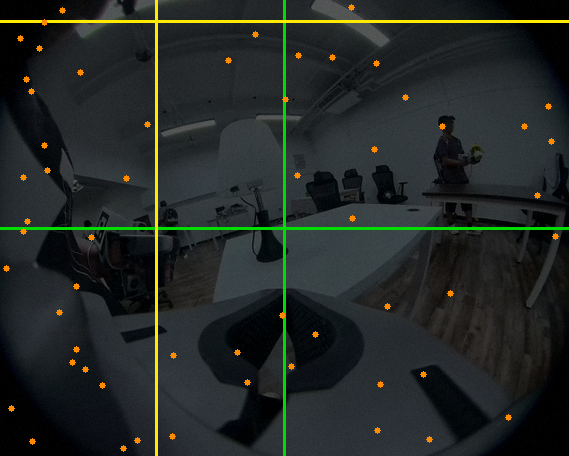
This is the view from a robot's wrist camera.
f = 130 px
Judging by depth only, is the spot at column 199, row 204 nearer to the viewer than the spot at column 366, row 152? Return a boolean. False
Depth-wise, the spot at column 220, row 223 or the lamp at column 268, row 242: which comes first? lamp at column 268, row 242
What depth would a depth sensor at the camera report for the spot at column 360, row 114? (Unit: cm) 265
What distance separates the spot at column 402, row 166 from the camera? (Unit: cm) 226
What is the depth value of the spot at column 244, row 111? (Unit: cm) 274
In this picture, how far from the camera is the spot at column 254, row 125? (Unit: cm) 29
